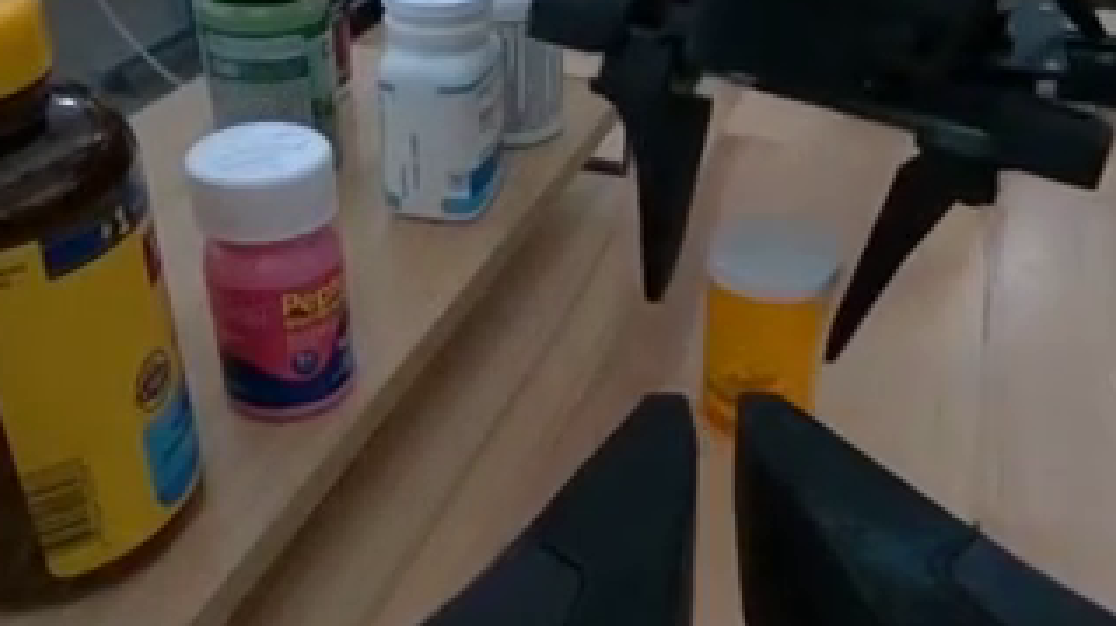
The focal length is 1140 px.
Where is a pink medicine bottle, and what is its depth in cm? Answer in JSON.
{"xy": [257, 166], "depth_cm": 29.3}
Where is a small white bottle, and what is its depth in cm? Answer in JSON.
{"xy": [446, 54], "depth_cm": 39.8}
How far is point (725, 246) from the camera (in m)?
0.379
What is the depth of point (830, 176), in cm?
57.7
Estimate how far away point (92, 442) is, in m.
0.253
